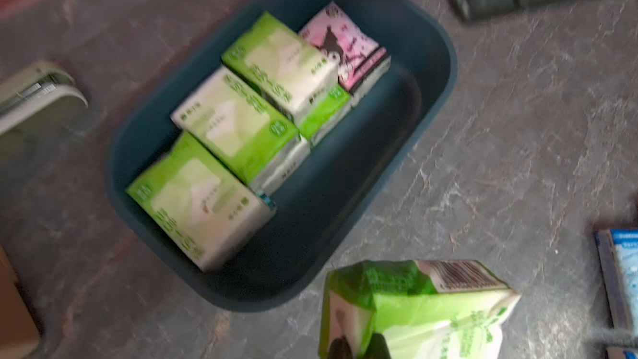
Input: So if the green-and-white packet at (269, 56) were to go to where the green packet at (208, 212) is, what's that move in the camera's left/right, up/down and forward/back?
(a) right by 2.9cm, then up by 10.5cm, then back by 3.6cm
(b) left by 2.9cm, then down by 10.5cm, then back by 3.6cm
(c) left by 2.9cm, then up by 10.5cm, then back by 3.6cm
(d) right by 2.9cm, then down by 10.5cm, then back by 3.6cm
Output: (b) left by 2.9cm, then down by 10.5cm, then back by 3.6cm
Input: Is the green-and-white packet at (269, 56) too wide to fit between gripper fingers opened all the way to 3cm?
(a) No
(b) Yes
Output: (b) Yes
